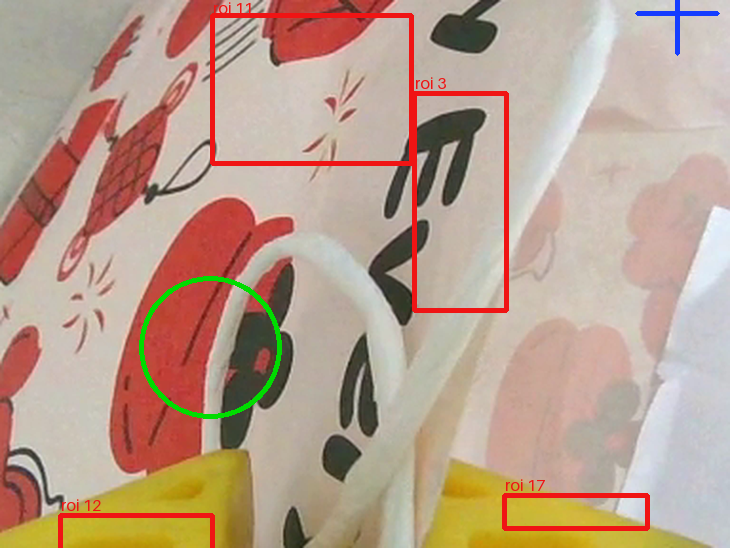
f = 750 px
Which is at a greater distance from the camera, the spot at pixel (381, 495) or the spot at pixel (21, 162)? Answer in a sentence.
In terms of distance to the camera, between the spot at pixel (381, 495) and the spot at pixel (21, 162) the larger belongs to the spot at pixel (21, 162).
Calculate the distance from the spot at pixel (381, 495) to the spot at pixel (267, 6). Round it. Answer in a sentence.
Taking depth into account, the spot at pixel (381, 495) and the spot at pixel (267, 6) are 5 inches apart.
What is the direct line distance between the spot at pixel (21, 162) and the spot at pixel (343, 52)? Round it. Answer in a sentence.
The distance of the spot at pixel (21, 162) from the spot at pixel (343, 52) is about 8 inches.
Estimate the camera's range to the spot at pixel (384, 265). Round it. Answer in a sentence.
The camera's distance to the spot at pixel (384, 265) comes out to 3 inches.
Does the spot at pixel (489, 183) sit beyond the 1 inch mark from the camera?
yes
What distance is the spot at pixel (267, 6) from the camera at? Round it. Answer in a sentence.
From the look of it, the spot at pixel (267, 6) is 6 inches from the camera.
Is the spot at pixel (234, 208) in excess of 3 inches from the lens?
yes
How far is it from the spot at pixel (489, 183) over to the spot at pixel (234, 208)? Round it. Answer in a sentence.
Measured in 3D, the distance from the spot at pixel (489, 183) to the spot at pixel (234, 208) is 3 inches.
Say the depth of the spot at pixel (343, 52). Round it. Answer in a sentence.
The distance from the camera to the spot at pixel (343, 52) is 5 inches.
